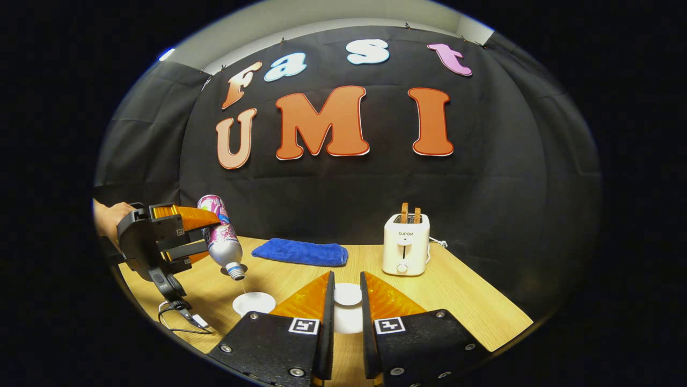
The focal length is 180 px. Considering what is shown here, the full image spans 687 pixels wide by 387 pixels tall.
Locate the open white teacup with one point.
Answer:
(253,303)

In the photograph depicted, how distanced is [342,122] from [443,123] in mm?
378

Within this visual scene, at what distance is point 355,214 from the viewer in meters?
0.66

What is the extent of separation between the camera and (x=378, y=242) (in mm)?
676

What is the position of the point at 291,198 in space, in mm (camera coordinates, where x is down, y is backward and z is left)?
(1, -702, 225)

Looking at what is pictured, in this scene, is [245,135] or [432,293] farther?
[245,135]

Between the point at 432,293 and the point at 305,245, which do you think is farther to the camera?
the point at 305,245

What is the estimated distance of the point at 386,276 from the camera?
0.43m

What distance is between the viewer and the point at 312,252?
60.3 cm

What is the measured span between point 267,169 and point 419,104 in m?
0.69

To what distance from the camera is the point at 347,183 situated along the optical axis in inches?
25.34

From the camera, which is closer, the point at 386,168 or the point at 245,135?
the point at 386,168

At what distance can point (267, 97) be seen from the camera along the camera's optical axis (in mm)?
644

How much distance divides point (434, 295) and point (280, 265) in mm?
485

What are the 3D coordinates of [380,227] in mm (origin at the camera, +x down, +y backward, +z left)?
(130, -658, -141)

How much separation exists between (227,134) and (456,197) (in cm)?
115.2

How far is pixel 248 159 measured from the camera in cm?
71.1

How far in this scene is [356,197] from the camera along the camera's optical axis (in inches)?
25.51
